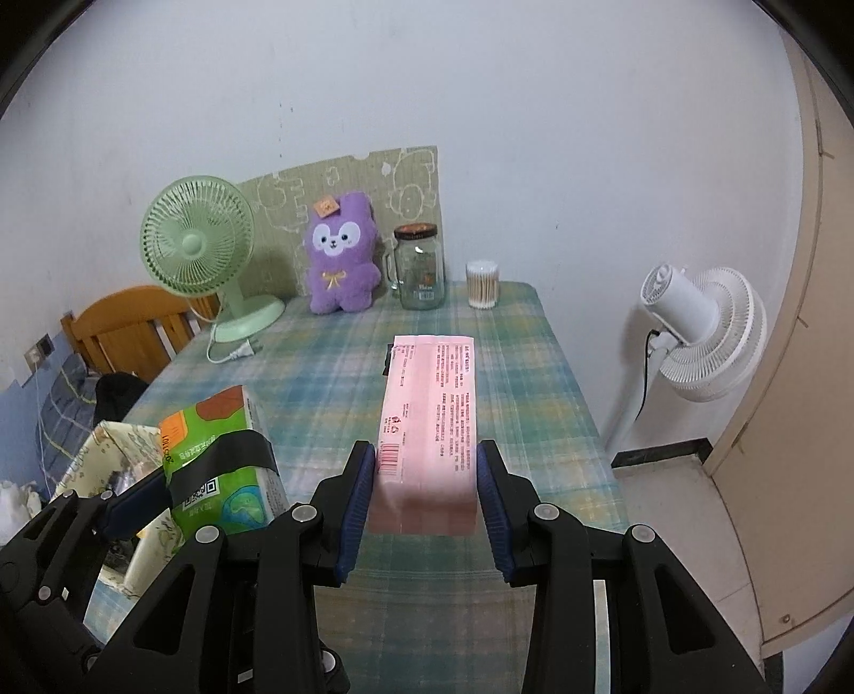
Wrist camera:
Q1. Before I pick it up, is the long pink tissue pack at (425, 480) wider than 2 centimetres? True or false?
A1. True.

Q2. Estimate, in the real 3D scene, the distance from the long pink tissue pack at (425, 480) to the green pack at (241, 499). I need it in cm. Reply in plain English.
A2. About 6.8 centimetres.

